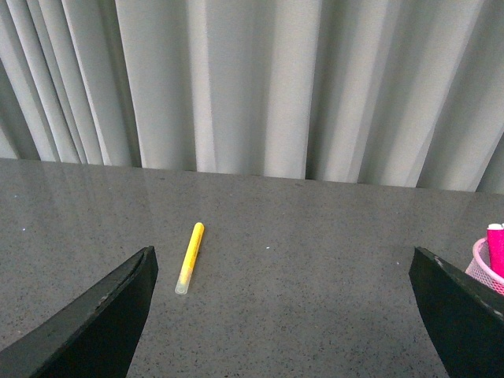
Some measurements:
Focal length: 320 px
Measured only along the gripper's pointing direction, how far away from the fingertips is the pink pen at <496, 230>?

8.2 inches

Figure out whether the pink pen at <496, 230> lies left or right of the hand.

Right

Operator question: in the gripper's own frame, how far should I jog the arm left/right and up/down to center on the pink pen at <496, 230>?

Right by 10.6 inches; down by 5.7 inches

